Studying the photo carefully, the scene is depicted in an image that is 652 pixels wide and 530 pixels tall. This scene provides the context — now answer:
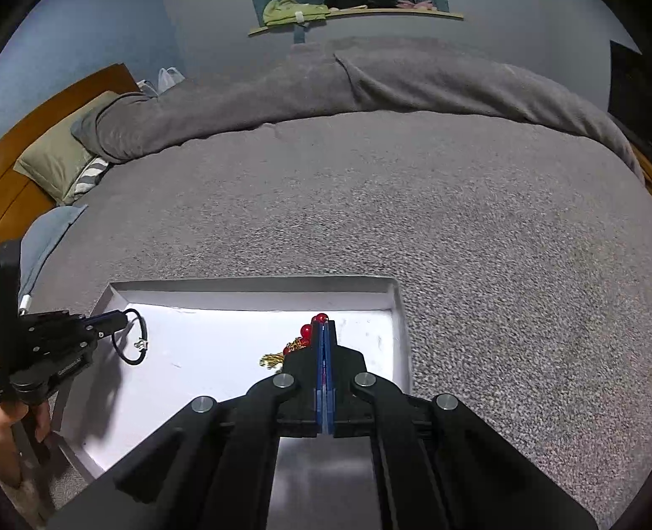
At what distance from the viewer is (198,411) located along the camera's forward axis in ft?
0.199

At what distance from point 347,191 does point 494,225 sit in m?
0.157

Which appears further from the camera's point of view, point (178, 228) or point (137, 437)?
point (178, 228)

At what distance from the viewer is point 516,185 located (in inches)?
9.04

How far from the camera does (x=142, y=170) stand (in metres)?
0.537

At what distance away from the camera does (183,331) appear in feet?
0.631

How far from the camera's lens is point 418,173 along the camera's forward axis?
10.65 inches

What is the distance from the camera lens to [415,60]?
0.379 m

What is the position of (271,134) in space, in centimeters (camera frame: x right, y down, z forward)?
(-10.3, -24.9, 44.1)

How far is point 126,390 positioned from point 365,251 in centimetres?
25.0

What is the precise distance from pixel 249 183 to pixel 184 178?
0.181 metres

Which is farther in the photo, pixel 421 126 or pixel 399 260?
pixel 421 126

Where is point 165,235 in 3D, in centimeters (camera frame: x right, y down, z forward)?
(-21.6, -4.1, 29.8)

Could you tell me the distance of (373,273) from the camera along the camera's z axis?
0.195 meters

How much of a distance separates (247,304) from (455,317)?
148 mm

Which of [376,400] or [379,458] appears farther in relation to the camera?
[376,400]

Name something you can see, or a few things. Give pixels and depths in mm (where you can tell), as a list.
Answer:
- grey bedspread [450,227]: 209 mm
- rolled duvet [324,80]: 430 mm
- wooden headboard [10,158]

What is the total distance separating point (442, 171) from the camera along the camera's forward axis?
266 mm
